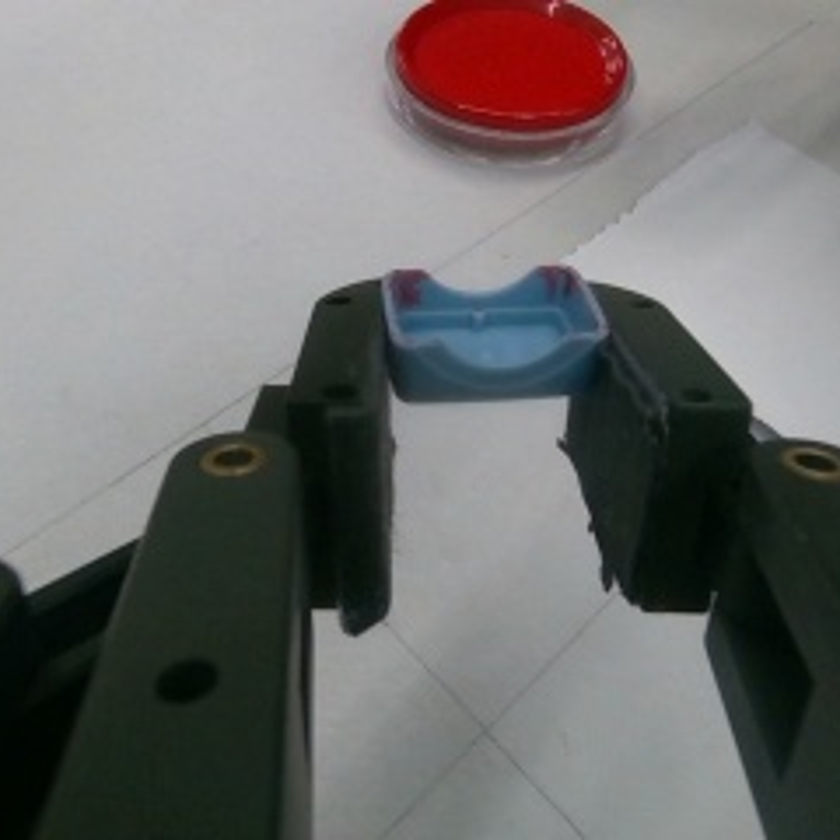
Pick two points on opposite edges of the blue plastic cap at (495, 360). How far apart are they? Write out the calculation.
Real span: about 1.2 cm
Edges: (494, 293), (497, 398)
Span in the image = sqrt((497 - 494)^2 + (398 - 293)^2) = 105 px
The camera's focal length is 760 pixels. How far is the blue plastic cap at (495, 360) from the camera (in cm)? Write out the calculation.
Distance from the camera = focal length * real span / span in the image = 760 * 1.2 / 105 = 8.7 cm
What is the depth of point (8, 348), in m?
0.186
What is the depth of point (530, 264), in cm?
21.2
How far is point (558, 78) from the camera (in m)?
0.241
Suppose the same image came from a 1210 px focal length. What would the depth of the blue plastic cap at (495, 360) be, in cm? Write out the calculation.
Distance from the camera = focal length * real span / span in the image = 1210 * 1.2 / 105 = 13.8 cm
